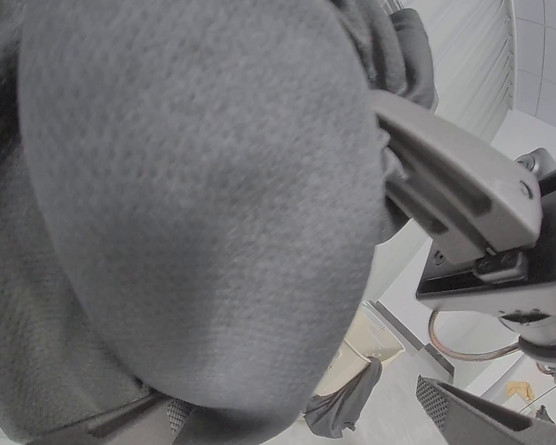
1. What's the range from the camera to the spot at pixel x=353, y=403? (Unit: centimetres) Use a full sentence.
The z-distance from the camera to the spot at pixel x=353, y=403 is 45.4 cm.
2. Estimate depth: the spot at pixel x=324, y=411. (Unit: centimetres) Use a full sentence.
The camera is separated from the spot at pixel x=324, y=411 by 47.9 cm.
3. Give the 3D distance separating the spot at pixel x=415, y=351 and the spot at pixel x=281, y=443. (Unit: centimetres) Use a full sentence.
The actual distance between the spot at pixel x=415, y=351 and the spot at pixel x=281, y=443 is close to 195.2 cm.
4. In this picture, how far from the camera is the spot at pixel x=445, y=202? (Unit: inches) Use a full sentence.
In this image, the depth of the spot at pixel x=445, y=202 is roughly 2.6 in.
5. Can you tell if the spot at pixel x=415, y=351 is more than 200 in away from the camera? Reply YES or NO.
NO
